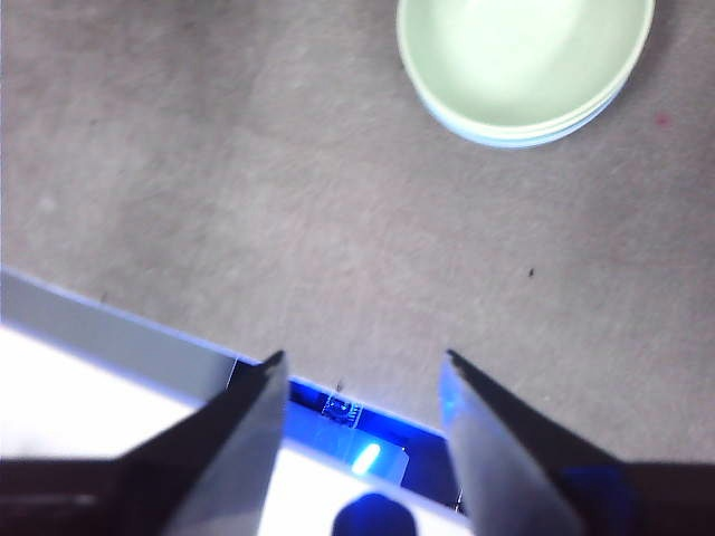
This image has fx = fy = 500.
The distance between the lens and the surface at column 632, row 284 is 334 mm.
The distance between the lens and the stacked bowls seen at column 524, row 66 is 355 mm.
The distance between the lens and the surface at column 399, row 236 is 374 mm.
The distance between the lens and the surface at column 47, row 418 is 425 mm.
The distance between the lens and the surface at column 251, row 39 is 415 mm.
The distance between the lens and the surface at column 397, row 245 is 374 mm.
